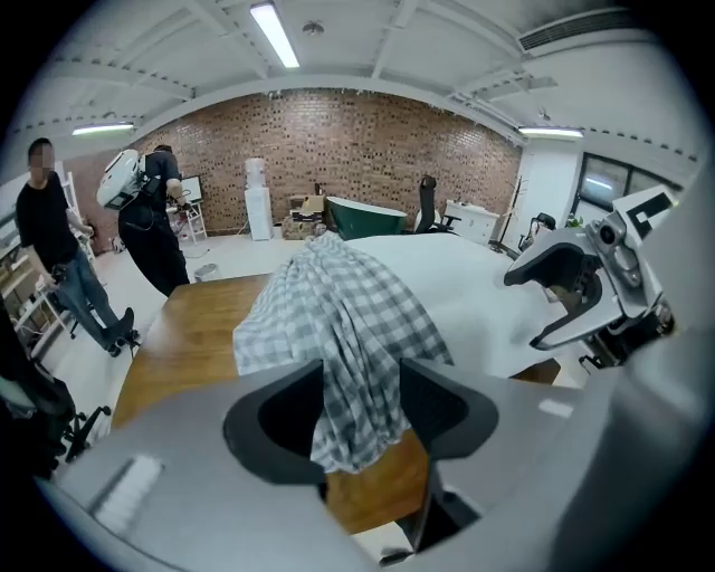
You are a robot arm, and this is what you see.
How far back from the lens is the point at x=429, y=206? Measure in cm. ~201.0 cm
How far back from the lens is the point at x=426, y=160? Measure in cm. ~255.2 cm
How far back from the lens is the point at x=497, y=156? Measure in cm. ~255.7 cm
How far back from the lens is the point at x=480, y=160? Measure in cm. ~259.7 cm
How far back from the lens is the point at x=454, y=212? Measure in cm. ~286.3 cm
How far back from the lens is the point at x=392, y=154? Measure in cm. ~245.4 cm
